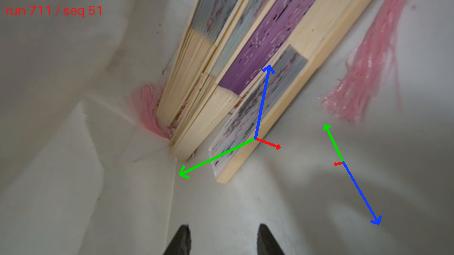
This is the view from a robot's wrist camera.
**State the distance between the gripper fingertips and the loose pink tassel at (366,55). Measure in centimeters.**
Estimated at 10.8 centimetres.

